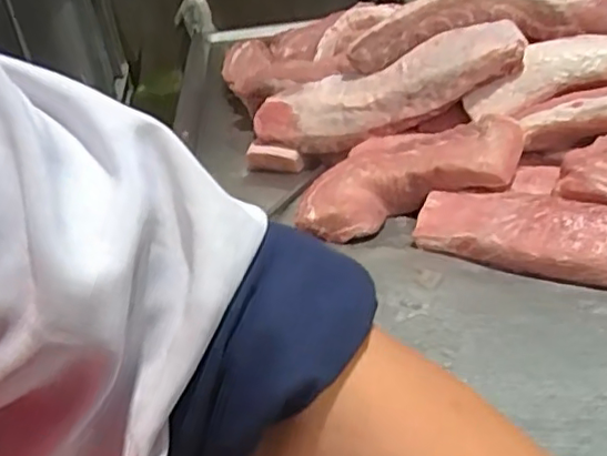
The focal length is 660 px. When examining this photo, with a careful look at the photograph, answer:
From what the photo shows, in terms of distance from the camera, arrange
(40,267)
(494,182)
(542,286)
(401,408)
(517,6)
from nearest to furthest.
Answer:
1. (40,267)
2. (401,408)
3. (542,286)
4. (494,182)
5. (517,6)

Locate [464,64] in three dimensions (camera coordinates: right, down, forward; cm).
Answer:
(24.1, -24.3, 100.4)

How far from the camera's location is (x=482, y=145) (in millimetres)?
921

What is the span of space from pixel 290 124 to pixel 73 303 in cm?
93.9

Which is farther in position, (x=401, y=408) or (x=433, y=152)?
(x=433, y=152)

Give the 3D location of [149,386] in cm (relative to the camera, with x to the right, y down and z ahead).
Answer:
(-5.6, 5.8, 24.0)

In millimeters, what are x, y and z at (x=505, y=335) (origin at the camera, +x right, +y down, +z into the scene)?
(226, 121, 733)

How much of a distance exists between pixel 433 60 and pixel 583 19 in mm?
242

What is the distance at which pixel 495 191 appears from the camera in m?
0.919

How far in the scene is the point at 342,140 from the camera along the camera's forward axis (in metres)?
1.104

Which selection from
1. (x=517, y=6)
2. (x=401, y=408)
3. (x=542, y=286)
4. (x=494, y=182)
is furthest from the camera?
(x=517, y=6)

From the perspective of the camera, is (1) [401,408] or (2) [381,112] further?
(2) [381,112]

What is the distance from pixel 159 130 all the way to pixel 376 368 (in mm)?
120

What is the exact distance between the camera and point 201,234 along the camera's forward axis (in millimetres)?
235

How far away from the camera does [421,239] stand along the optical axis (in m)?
0.903

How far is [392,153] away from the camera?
101.0cm

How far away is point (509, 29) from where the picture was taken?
1.004 m

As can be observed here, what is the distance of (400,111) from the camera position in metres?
1.074

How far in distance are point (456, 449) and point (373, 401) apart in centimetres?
3.7

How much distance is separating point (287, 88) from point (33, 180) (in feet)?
3.350

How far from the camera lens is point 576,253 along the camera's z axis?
792 mm

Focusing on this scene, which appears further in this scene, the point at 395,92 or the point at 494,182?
the point at 395,92
